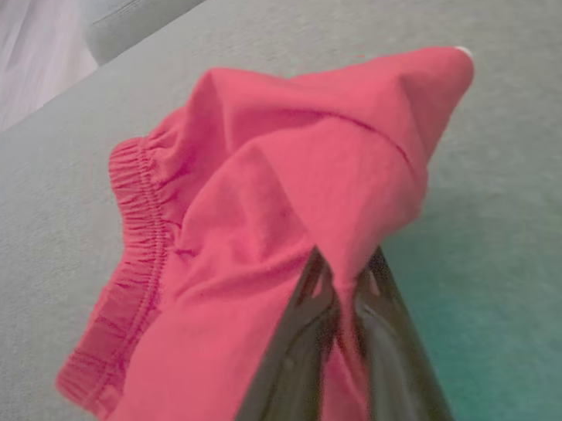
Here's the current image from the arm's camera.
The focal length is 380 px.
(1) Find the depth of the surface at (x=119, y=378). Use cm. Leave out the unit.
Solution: 16.0
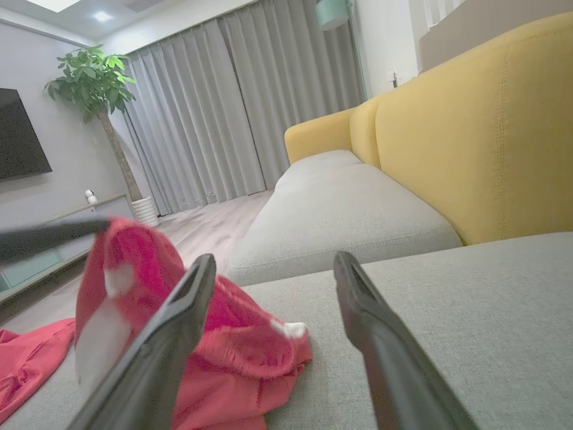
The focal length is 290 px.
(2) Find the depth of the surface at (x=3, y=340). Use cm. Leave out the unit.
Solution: 42.1
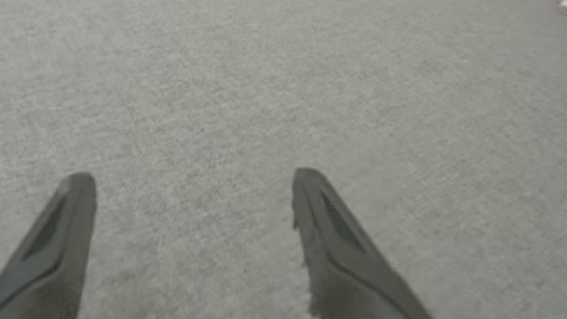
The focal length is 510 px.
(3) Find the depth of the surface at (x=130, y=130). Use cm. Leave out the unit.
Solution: 14.5
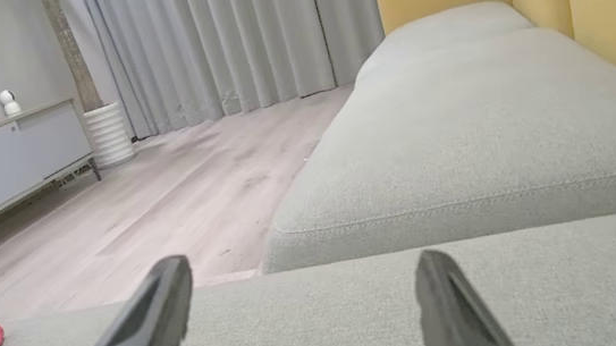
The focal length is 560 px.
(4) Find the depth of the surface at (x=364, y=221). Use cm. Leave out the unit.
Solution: 67.3
